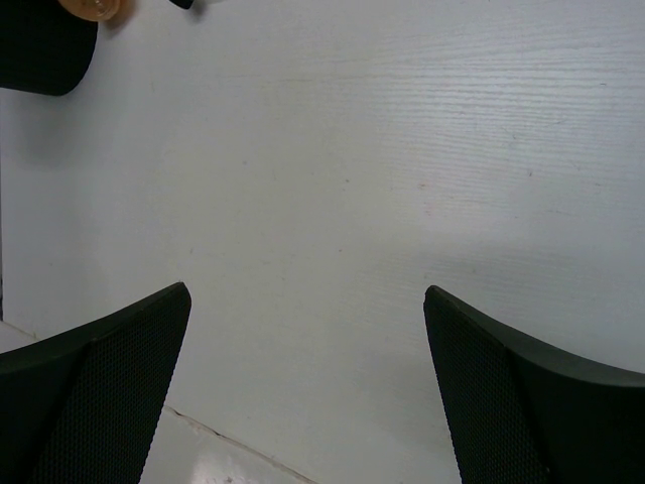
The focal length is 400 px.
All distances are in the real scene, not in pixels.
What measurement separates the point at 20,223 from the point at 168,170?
35.9 cm

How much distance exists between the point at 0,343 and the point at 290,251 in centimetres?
63.5

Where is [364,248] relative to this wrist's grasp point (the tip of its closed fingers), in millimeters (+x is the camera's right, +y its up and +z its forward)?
(42, 16, 194)

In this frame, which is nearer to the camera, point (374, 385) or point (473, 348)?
point (473, 348)

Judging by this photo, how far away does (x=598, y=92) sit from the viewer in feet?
0.83

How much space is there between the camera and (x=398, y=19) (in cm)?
31.2

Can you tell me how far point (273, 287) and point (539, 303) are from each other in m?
0.23

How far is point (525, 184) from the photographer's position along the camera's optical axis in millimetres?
279

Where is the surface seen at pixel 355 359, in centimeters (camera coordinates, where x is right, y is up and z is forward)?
(2.9, -10.1, 35.8)

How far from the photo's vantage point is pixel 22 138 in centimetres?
60.2

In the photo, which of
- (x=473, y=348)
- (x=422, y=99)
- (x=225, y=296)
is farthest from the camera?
(x=225, y=296)

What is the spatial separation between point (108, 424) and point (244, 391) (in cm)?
35.1

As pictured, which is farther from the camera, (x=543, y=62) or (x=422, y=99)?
(x=422, y=99)

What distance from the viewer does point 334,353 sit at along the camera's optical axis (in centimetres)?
36.8

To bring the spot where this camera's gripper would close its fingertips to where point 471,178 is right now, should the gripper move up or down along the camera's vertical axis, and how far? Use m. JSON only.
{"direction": "up", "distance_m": 0.069}

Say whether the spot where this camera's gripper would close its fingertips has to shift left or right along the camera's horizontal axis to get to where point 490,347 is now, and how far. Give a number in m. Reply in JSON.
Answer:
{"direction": "right", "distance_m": 0.045}

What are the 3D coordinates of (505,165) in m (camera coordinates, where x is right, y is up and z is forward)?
(0.132, 0.060, 0.285)

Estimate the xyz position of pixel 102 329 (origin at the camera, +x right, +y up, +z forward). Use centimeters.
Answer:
(-5.5, -2.0, 9.8)

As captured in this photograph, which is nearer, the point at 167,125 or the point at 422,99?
the point at 422,99

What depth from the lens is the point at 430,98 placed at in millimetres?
305

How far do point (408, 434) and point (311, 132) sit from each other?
0.28 meters

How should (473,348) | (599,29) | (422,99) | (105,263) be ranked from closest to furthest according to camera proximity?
1. (473,348)
2. (599,29)
3. (422,99)
4. (105,263)

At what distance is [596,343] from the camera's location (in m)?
0.27

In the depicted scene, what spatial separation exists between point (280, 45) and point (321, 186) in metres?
0.14

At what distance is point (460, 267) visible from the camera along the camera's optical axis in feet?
1.00

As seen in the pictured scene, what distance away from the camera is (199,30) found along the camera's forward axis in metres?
0.41

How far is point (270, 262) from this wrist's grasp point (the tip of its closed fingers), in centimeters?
24.8
